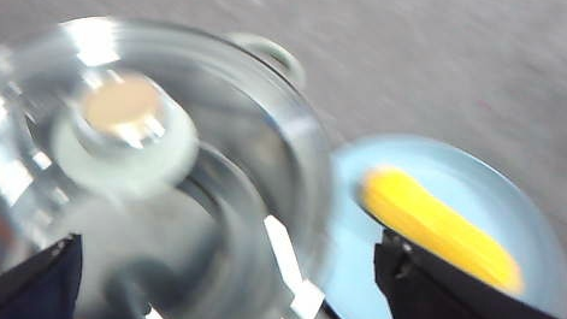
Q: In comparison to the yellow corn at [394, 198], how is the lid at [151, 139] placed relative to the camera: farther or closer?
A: closer
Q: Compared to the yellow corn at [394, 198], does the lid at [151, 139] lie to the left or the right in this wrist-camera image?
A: left
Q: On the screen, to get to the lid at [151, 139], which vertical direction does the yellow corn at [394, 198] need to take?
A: up
